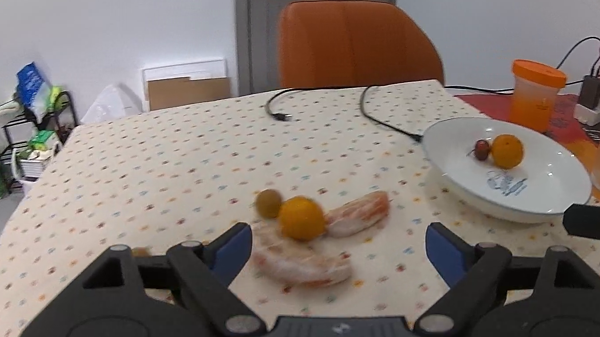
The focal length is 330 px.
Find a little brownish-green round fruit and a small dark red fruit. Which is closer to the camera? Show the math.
Little brownish-green round fruit: pixel (268, 203), depth ≈ 28.5 cm
Small dark red fruit: pixel (480, 149), depth ≈ 38.0 cm
Compare the depths: 28.5 < 38.0
Closer: little brownish-green round fruit
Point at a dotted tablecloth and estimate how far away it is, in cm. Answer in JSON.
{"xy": [166, 163], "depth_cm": 36.0}
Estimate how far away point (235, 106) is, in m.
0.516
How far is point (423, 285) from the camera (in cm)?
23.0
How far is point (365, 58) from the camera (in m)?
0.790
